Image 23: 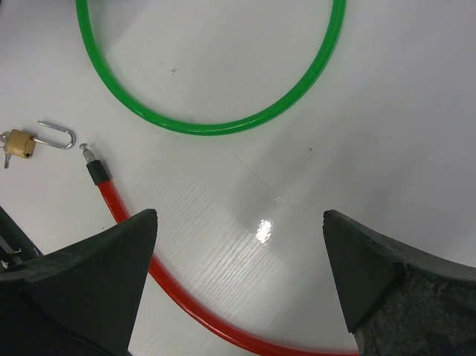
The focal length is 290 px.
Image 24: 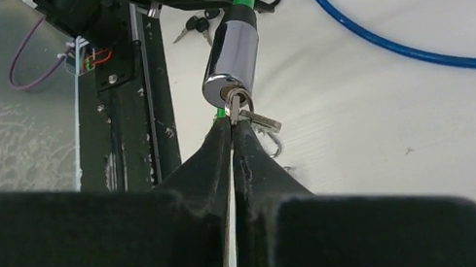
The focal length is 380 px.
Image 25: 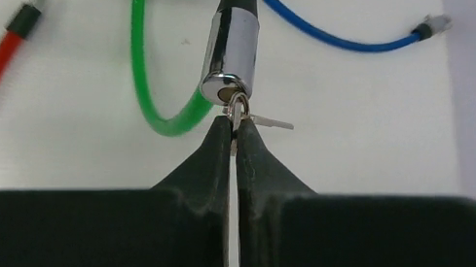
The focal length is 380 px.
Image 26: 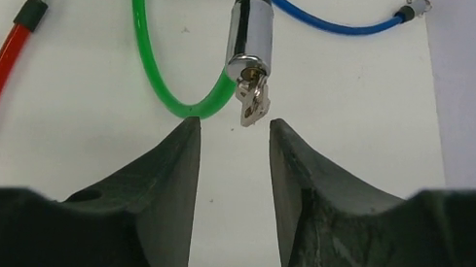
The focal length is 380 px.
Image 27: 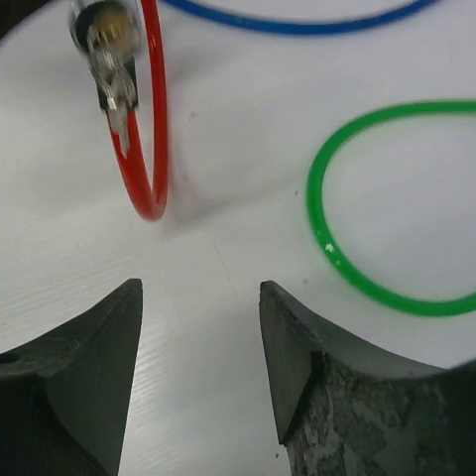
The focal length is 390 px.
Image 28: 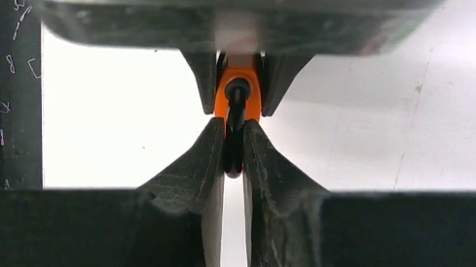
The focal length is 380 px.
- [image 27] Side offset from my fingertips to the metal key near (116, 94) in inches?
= 1.2 to the left
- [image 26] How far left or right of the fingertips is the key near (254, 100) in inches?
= 0.3 to the right
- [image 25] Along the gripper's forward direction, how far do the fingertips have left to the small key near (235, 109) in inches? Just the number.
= 0.2
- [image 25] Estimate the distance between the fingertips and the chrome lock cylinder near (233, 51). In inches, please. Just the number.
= 1.2
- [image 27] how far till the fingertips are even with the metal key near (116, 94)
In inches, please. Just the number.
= 1.9
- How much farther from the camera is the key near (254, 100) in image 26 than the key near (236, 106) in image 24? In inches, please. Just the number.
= 0.9
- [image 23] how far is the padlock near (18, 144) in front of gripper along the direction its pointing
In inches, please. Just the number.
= 6.7
